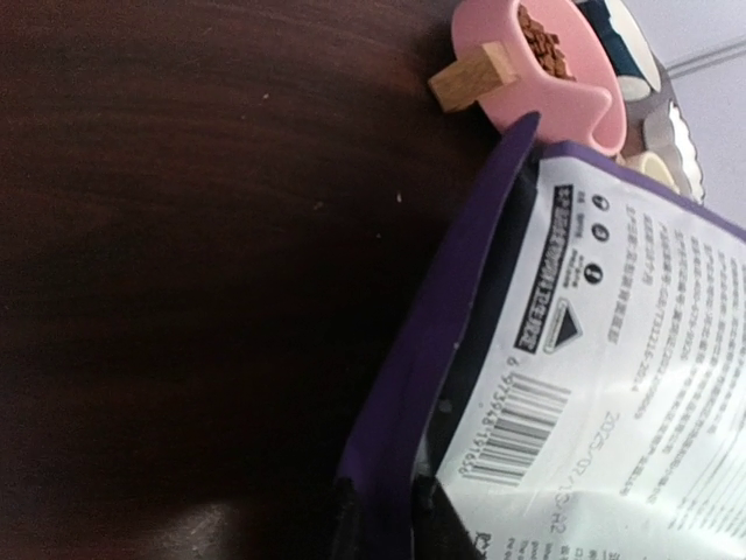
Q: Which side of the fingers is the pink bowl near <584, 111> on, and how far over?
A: Right by 8.8 cm.
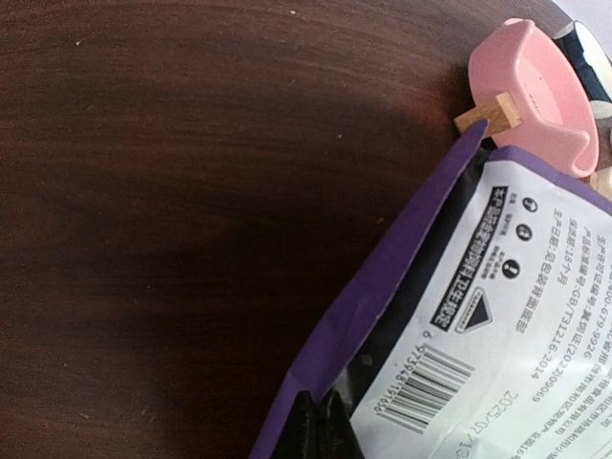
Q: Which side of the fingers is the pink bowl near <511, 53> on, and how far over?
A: Right by 11.5 cm.
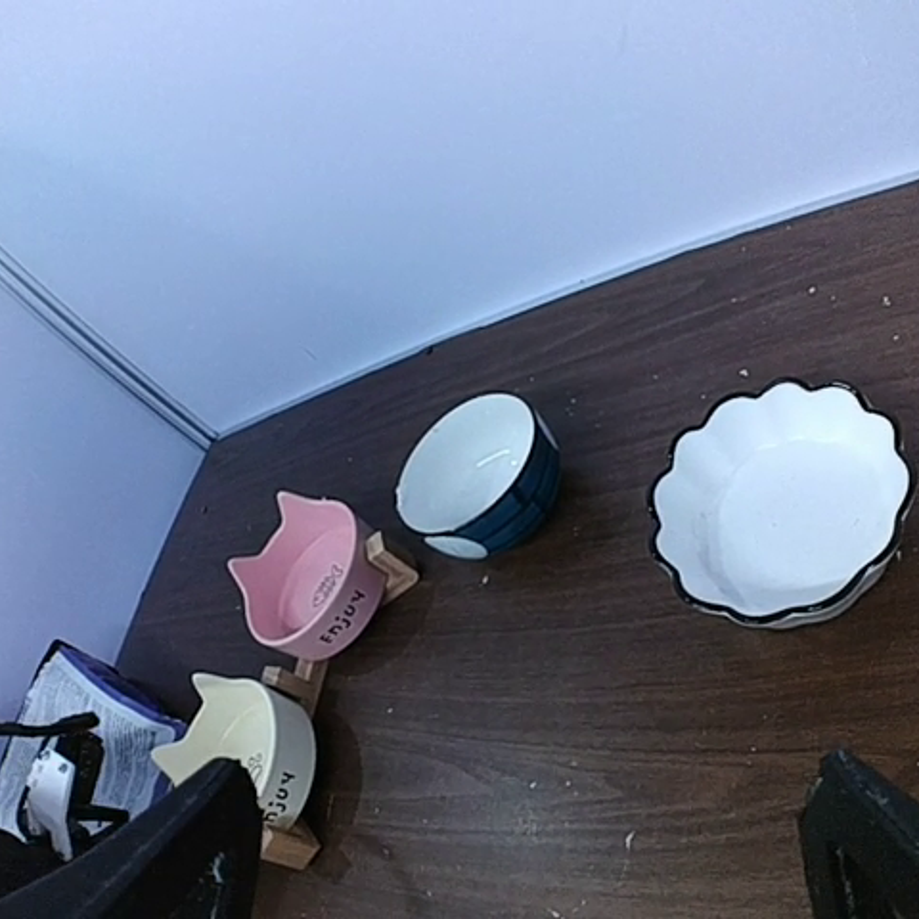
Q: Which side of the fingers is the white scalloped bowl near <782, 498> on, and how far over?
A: Right by 14.0 cm.
